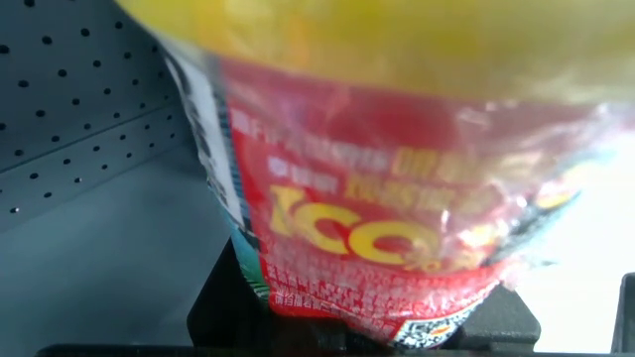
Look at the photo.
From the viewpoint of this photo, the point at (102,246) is 0.280 m away.
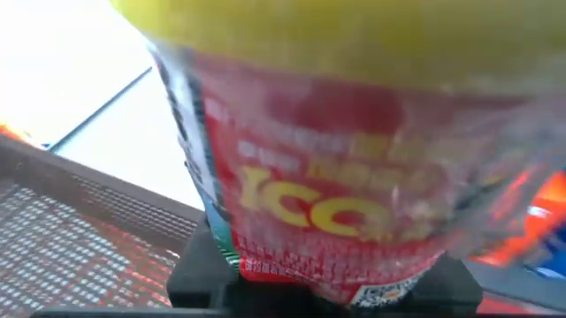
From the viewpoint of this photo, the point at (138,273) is 0.411 m away.
